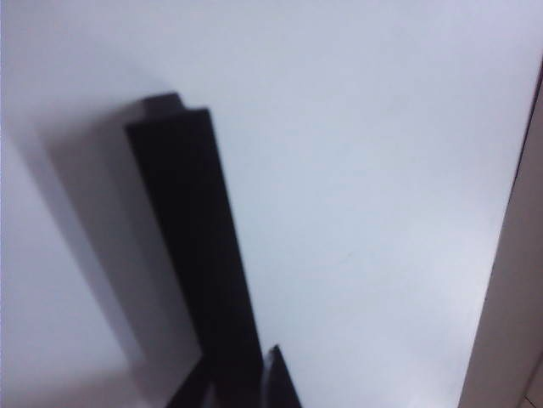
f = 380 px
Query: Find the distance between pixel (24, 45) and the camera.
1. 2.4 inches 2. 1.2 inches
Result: 1
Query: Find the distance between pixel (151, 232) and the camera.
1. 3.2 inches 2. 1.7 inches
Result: 1
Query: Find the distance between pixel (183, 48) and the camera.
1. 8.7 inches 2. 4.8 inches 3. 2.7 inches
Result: 3
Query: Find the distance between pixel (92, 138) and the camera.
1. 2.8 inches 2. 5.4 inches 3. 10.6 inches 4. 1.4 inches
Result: 1
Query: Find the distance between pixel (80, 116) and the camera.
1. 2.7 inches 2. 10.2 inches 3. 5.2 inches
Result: 1
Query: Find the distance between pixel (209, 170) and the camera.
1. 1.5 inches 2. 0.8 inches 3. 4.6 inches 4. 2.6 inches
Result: 4
